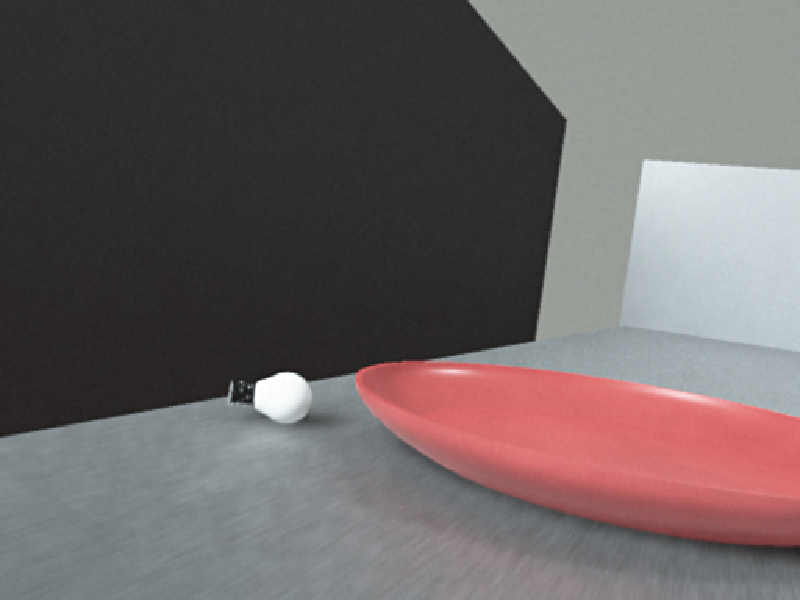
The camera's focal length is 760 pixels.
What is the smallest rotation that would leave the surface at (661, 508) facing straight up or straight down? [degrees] 41
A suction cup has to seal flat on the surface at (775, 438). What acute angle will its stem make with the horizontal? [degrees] 52
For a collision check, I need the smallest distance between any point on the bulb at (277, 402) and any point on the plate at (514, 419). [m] 0.021
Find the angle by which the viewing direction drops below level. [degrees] 3
